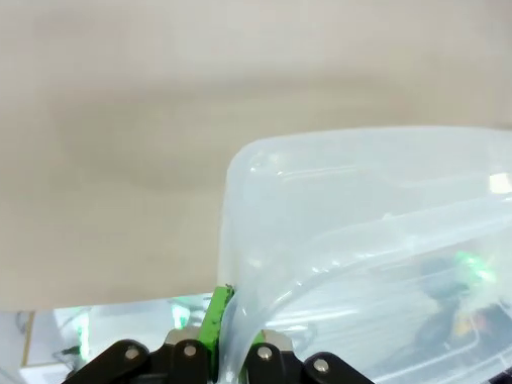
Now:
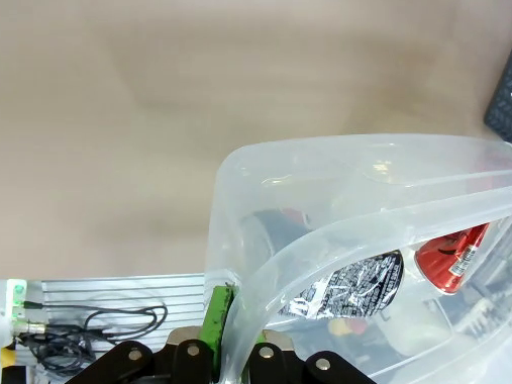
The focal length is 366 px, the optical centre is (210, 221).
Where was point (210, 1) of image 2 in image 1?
[408, 7]
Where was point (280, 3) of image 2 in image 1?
[447, 10]
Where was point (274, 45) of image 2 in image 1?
[447, 44]
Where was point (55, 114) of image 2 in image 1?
[299, 101]
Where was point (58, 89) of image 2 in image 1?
[303, 76]
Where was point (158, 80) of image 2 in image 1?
[378, 72]
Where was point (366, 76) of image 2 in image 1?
[497, 67]
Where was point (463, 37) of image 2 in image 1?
out of view
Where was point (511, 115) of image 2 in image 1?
out of view
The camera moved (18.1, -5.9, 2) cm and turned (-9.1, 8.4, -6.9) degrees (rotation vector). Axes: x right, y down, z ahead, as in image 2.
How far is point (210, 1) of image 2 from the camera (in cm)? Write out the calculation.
In image 1: (408, 7)
Lens distortion: too large to triangulate
Depth ≈ 25.2 cm
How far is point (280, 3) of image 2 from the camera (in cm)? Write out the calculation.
In image 1: (447, 10)
Lens distortion: too large to triangulate
Depth ≈ 26.5 cm
